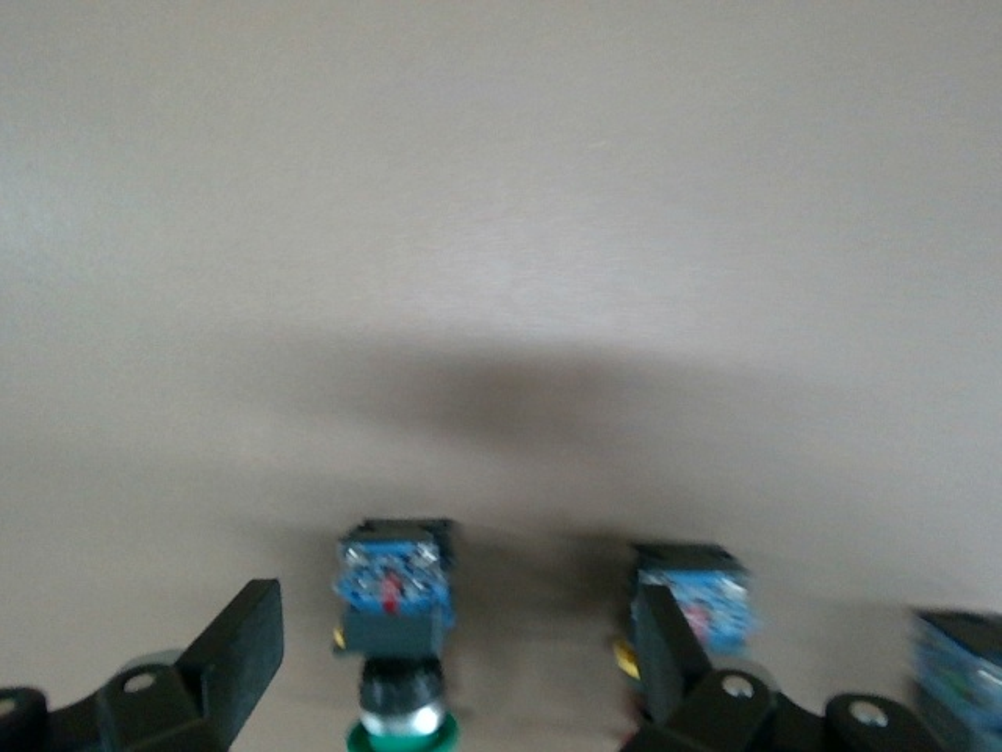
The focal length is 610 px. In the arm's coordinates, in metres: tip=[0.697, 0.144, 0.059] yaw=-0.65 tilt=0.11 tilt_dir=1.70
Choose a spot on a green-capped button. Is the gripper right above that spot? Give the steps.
Green-capped button: at (404, 724)
Going straight down, the gripper lands at: (486, 533)
Offset right in the image ≈ -0.026 m
Offset up in the image ≈ -0.057 m
Image right, in the arm's axes = (cos(yaw), sin(yaw)) = (cos(-0.65), sin(-0.65)) = (0.796, -0.605)
Image up, in the arm's axes = (-sin(yaw), cos(yaw)) = (0.605, 0.796)
Move = offset right * image right + offset up * image up = -0.026 * (0.796, -0.605) + (-0.057) * (0.605, 0.796) = (-0.055, -0.030) m
New position = tip + move = (0.697, 0.144) + (-0.055, -0.030) = (0.642, 0.114) m
Length of the move = sqrt((-0.055)^2 + (-0.030)^2) = 0.063 m
Lined up (within 0.02 m)? 0.063 >= 0.02, so no
